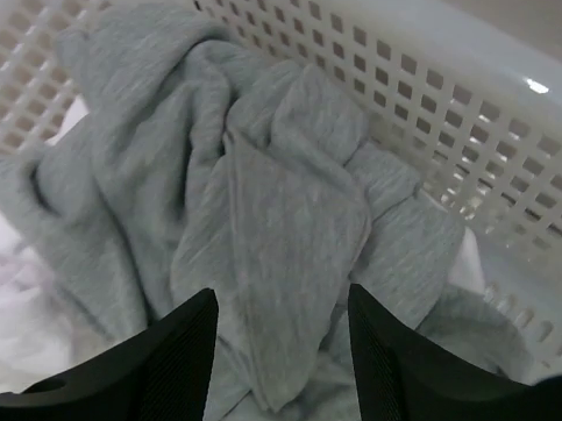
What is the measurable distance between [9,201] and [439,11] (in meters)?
0.185

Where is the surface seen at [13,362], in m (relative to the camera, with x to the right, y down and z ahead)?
(-0.136, 0.077, 0.231)

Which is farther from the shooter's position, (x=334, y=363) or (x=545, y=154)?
(x=334, y=363)

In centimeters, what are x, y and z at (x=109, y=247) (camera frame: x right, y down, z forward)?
(-7.3, 1.6, 19.7)

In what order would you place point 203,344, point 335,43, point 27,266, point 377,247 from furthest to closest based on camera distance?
point 27,266 → point 377,247 → point 335,43 → point 203,344

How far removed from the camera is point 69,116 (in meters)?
0.231

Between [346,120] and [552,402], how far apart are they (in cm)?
17.7

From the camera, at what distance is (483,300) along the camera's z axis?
8.01 inches

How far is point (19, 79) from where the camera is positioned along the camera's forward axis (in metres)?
0.224

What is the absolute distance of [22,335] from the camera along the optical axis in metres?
0.234

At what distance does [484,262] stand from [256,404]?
12.5 centimetres

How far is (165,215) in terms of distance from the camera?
18.7 cm

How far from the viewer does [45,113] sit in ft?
0.777

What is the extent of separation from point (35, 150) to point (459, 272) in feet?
0.671

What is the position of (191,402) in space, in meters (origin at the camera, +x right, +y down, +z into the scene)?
(-0.022, 0.047, 0.110)

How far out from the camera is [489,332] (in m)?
0.198

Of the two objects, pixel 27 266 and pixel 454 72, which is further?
pixel 27 266

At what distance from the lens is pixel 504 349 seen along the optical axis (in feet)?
0.635

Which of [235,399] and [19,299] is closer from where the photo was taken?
[235,399]

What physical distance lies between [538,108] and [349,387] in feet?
0.440

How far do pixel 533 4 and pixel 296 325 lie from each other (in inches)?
7.99

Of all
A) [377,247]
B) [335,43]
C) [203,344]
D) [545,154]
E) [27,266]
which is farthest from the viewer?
[27,266]

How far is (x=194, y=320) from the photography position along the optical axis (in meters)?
0.116
